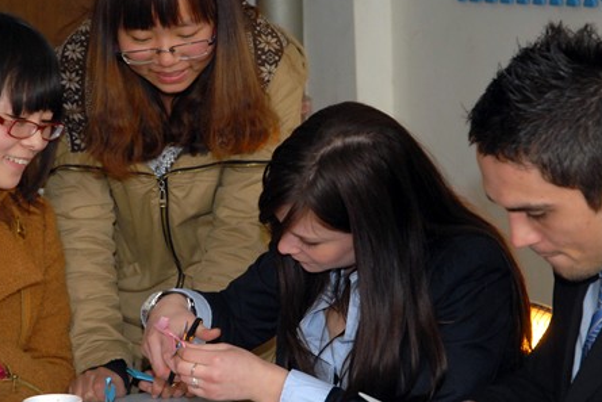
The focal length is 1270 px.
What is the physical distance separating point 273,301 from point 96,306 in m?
0.40

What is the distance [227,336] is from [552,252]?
0.92m

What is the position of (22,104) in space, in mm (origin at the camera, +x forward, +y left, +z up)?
(2538, 562, 194)

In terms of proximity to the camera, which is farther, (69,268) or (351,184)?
(69,268)

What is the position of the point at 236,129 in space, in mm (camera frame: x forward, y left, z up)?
(2787, 143, 158)

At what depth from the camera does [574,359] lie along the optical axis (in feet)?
6.97

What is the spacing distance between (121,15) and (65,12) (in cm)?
222

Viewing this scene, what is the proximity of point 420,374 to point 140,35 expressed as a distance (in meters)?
0.95

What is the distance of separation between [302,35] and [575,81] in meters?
3.19

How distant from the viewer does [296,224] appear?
228 centimetres

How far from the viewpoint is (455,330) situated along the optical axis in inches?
89.2

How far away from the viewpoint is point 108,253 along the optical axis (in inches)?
111

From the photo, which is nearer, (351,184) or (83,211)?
(351,184)

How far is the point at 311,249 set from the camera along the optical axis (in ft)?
7.58

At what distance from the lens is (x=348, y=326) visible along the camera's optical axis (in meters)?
2.44

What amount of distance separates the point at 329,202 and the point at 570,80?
536 mm

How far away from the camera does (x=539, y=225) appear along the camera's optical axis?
193 centimetres

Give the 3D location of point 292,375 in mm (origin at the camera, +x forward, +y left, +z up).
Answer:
(2210, 14, -304)

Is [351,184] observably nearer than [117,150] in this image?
Yes

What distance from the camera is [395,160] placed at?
227 centimetres

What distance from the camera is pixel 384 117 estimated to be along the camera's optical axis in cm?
233
